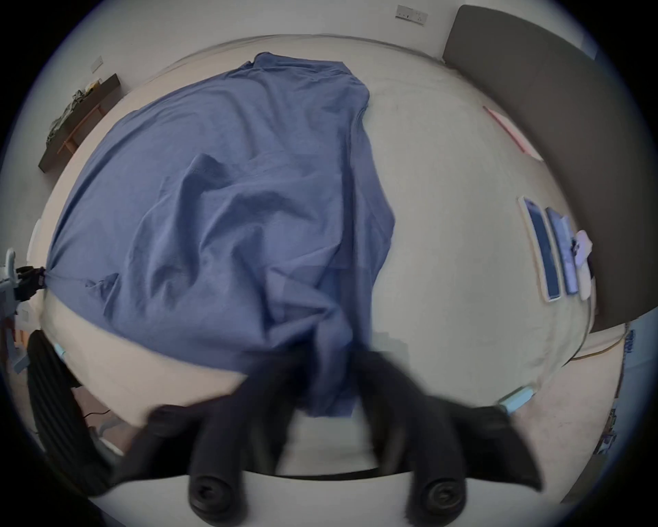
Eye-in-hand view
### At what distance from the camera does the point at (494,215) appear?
17.6 cm.

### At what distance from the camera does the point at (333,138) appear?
17.5 cm.

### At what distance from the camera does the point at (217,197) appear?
15.3 cm.

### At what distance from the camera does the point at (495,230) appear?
16.9 cm.

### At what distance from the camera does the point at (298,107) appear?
18.9 cm.

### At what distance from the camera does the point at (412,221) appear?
16.2 cm.

